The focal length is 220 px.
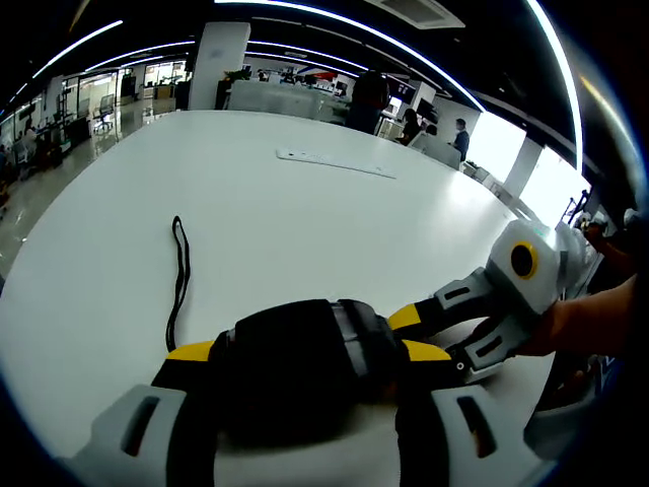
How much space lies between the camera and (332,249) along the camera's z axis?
0.232 m

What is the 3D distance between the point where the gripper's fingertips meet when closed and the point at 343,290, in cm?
8.2

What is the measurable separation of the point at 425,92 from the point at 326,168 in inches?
273.35

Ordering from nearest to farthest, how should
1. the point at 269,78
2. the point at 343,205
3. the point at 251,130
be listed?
the point at 343,205
the point at 251,130
the point at 269,78

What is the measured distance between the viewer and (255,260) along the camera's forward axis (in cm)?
19.1

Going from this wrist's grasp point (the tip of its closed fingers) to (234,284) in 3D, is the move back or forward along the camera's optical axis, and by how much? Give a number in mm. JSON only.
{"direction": "forward", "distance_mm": 51}

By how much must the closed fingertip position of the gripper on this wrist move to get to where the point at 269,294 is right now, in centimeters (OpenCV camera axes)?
(-4.3, -2.0, 5.4)

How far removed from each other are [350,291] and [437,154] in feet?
5.247

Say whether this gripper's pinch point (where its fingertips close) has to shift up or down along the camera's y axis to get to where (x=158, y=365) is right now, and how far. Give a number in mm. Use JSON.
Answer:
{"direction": "down", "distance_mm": 21}

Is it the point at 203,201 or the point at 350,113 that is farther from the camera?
the point at 350,113

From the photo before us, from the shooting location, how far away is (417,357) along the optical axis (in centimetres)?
8.0

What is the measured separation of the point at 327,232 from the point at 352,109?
283.1cm

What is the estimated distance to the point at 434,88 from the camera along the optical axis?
4.462 meters

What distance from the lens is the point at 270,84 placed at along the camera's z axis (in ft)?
2.535

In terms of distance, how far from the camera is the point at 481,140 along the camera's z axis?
3.979 metres

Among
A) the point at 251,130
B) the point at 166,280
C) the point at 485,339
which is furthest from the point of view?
the point at 251,130

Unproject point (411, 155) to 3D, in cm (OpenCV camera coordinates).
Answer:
(43.7, -43.2, 86.3)

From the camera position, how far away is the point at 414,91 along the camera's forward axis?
2554 mm

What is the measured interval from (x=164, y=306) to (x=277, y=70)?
6568 mm

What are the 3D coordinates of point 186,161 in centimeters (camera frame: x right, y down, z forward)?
(-23.2, -15.2, 30.2)

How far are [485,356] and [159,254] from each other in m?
0.288

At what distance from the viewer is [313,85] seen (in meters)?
4.696

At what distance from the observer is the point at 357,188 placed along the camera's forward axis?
37.4 centimetres

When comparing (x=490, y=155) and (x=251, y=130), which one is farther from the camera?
(x=490, y=155)

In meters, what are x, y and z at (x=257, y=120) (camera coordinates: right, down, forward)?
(-0.218, -0.459, 0.646)

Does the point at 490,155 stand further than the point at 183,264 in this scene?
Yes

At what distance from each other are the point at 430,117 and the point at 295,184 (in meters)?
4.313
